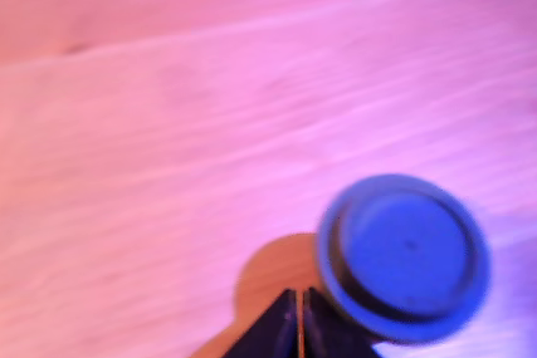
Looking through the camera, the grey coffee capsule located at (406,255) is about 11.6 centimeters away.
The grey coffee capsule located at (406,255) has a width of 3.7 centimeters.
